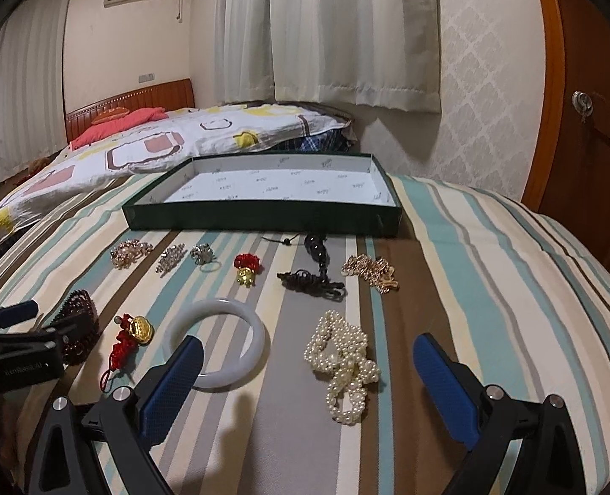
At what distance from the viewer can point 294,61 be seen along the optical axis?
0.945m

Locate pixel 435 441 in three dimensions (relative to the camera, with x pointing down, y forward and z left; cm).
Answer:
(9.9, 9.3, -6.8)

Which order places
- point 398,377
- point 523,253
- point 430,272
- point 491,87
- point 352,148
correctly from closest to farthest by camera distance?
1. point 398,377
2. point 430,272
3. point 523,253
4. point 491,87
5. point 352,148

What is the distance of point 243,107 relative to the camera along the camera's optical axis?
4.315 ft

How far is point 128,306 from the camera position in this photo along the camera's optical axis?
0.173m

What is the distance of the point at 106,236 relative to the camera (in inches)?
10.59

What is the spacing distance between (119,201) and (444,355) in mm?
487

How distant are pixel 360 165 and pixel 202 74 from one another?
7.992 feet

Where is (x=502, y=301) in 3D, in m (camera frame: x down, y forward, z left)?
(0.044, 0.175, -0.174)

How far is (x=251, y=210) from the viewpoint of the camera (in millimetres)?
251

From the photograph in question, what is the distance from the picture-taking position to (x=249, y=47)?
3.412 ft

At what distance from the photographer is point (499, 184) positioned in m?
0.620

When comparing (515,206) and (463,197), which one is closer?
(463,197)

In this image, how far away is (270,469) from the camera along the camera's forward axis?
0.087 meters

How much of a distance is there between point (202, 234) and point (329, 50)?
90.6 cm

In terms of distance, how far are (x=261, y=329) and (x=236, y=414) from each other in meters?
0.055

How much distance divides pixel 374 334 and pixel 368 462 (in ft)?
0.275

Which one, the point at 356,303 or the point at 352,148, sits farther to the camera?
the point at 352,148

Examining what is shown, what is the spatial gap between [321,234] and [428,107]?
0.708m

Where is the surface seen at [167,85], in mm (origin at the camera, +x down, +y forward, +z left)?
(-1676, 1967, 1381)

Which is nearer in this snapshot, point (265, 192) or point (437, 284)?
point (437, 284)

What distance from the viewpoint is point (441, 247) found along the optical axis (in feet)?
0.796

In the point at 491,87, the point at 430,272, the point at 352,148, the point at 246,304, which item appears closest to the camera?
the point at 246,304
